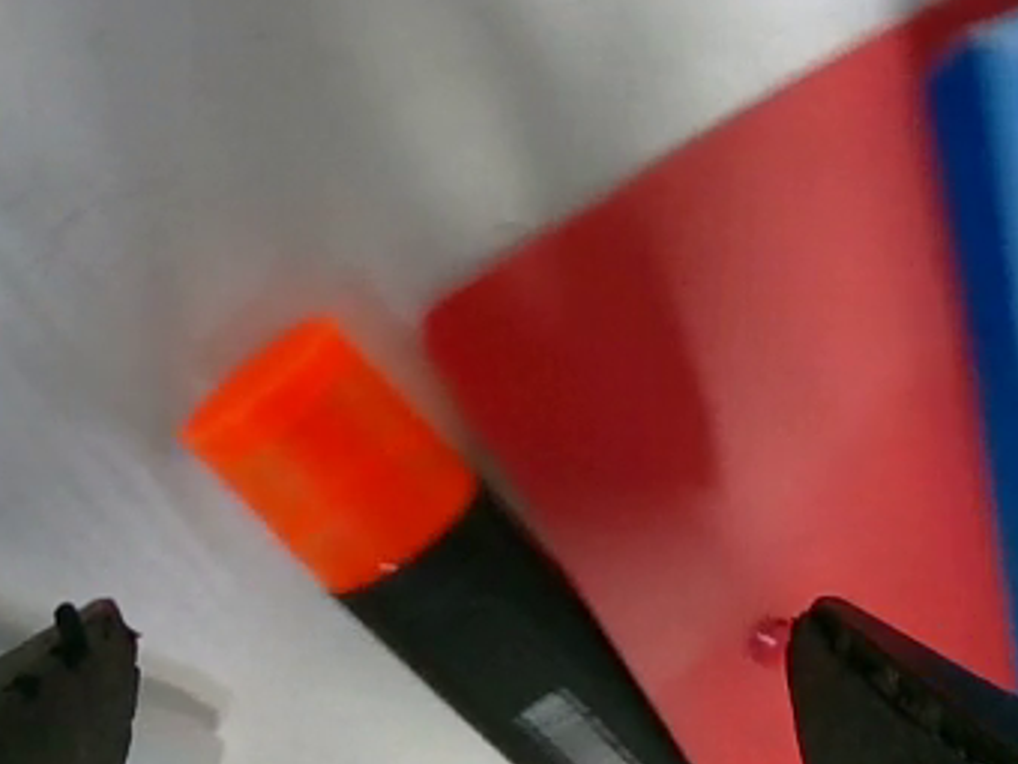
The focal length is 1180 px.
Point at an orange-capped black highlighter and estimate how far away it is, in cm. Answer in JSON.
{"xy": [429, 564], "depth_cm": 16.2}
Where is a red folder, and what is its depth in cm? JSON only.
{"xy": [759, 364], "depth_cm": 16.7}
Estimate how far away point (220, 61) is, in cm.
14.3
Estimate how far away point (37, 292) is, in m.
0.154
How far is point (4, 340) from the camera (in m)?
0.156
